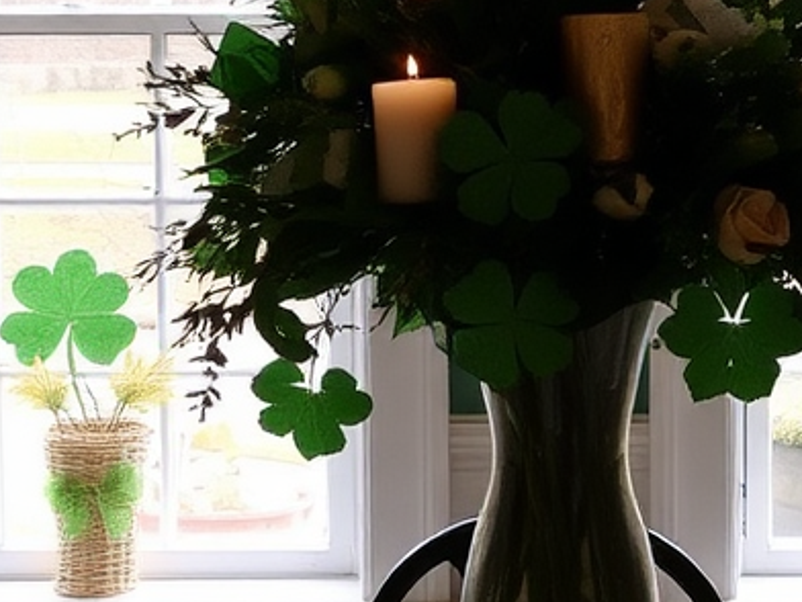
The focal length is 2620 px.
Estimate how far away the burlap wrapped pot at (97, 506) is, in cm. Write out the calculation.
Edges: (97, 418), (97, 597)
Actual size ≈ 24.4 cm
Size in pixels = 597 - 418 = 179 px
Depth = focal length × actual size / size in pixels = 2620 × 24.4 / 179 = 357.1 cm
